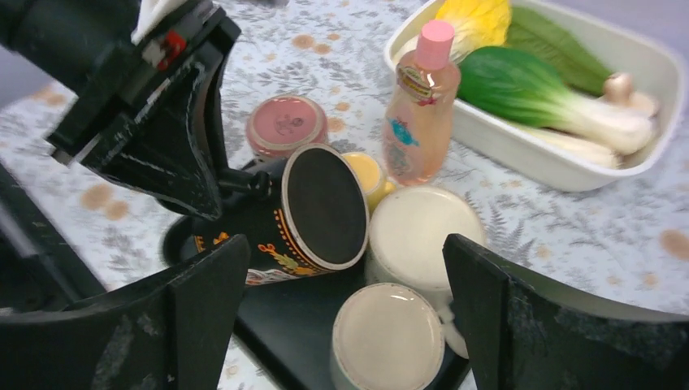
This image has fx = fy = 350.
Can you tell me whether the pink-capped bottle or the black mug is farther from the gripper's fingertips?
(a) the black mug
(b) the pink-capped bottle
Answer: (b) the pink-capped bottle
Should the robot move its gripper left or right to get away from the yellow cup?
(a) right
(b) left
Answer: (b) left
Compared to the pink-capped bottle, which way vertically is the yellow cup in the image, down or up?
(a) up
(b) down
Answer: (b) down
